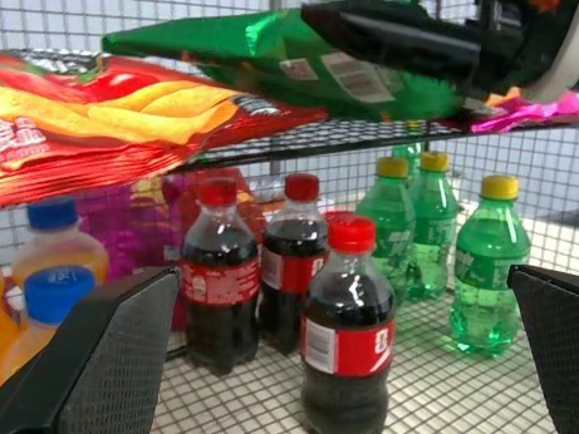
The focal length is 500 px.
How far off is the spot at x=292, y=262 from whoever took this picture in millimetres? -> 390
Which has the larger distance to the camera, the spot at x=389, y=415 or the spot at x=426, y=40? -> spot at x=389, y=415
Looking at this photo, what's the depth of the spot at x=325, y=364 in millimetres? -> 301
At what distance from the camera does the spot at x=456, y=80 appear in millimetres? -> 179
how far away is the spot at x=42, y=218 from the camera in this shot
[millimetres] -> 300
